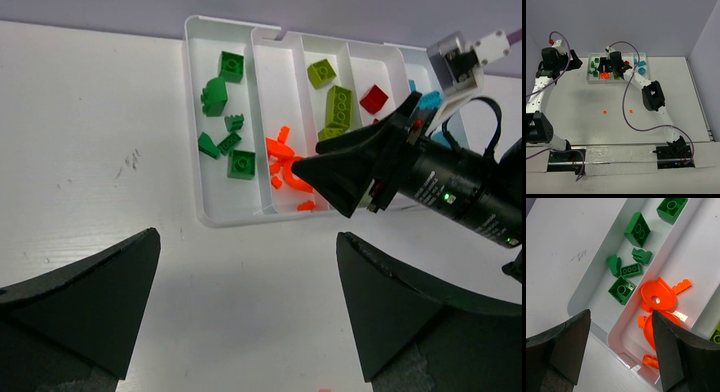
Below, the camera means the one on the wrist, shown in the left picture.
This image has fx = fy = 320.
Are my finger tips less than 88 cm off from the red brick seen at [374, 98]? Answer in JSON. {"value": true}
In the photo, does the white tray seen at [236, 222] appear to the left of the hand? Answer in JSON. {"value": true}
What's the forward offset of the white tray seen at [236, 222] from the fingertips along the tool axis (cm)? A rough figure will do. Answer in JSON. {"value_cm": 15}
